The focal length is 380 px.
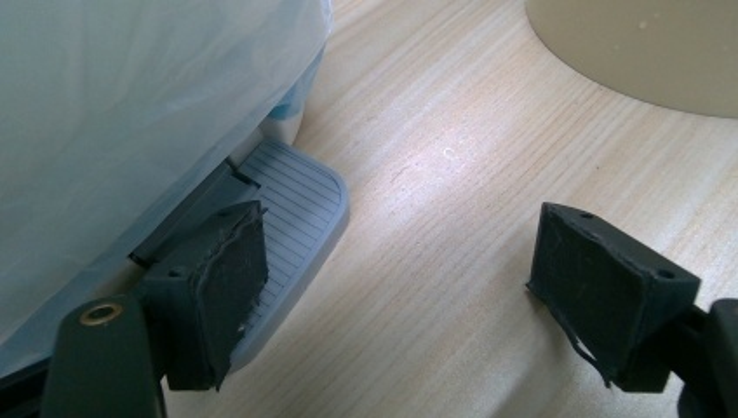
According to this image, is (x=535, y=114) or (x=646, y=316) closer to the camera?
(x=646, y=316)

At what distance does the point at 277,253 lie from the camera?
0.117m

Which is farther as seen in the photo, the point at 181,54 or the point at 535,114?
the point at 535,114

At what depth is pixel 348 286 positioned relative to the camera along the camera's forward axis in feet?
0.384

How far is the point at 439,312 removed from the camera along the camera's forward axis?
11.0 centimetres

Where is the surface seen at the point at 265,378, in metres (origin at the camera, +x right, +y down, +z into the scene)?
(-0.030, 0.049, 0.108)

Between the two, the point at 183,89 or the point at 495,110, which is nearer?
the point at 183,89

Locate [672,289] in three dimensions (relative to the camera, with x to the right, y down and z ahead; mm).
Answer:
(52, 14, 64)

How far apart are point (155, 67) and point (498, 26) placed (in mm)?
149

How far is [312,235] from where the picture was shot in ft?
0.391

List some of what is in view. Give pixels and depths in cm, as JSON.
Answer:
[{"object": "bin pedal", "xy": [291, 197], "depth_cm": 12.5}]

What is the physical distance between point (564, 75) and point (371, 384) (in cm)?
13.7

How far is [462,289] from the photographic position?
0.370 feet

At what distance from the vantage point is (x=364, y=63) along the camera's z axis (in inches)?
6.56

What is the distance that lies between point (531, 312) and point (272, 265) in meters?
0.078

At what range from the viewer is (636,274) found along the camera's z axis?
0.221ft

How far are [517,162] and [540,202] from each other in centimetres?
1.7

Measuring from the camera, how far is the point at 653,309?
6.6 cm
